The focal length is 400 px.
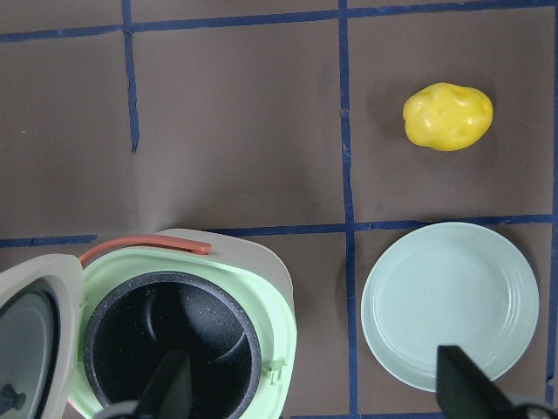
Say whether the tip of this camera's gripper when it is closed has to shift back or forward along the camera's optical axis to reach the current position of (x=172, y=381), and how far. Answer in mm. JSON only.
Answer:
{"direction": "back", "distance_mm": 37}

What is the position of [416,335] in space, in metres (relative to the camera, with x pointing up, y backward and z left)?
(-0.151, -0.472, -0.155)

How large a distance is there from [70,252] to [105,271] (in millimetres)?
217

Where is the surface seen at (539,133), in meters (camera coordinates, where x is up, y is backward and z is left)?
(0.083, -0.453, -0.288)

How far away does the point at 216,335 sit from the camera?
16.75 inches

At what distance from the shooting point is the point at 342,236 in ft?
1.555

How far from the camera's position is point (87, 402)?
30.6 centimetres

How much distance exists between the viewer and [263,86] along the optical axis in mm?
459

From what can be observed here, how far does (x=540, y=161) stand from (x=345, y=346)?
1.022 ft

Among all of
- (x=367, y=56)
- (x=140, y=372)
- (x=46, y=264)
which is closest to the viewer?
(x=46, y=264)

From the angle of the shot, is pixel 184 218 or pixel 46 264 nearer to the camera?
pixel 46 264

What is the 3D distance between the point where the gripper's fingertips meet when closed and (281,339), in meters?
0.154

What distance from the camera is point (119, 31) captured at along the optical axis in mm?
457

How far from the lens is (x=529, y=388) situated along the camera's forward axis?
1.598ft

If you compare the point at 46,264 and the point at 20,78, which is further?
the point at 20,78

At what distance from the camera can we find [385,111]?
0.456 m

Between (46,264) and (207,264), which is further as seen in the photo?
(207,264)

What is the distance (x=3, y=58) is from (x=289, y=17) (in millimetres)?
334

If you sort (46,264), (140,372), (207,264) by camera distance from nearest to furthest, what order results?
1. (46,264)
2. (207,264)
3. (140,372)

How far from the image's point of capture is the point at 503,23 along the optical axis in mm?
441

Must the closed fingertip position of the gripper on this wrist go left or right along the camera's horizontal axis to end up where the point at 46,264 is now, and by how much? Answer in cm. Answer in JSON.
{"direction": "left", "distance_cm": 17.0}

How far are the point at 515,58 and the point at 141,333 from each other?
1.623ft

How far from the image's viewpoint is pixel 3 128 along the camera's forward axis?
18.61 inches

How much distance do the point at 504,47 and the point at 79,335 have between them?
0.504 m

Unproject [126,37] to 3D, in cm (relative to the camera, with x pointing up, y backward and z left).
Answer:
(19.2, -45.8, 17.9)

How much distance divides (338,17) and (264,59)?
0.310ft

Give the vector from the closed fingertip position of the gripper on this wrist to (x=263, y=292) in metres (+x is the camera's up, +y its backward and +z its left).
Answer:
(-0.006, -0.151, 0.027)
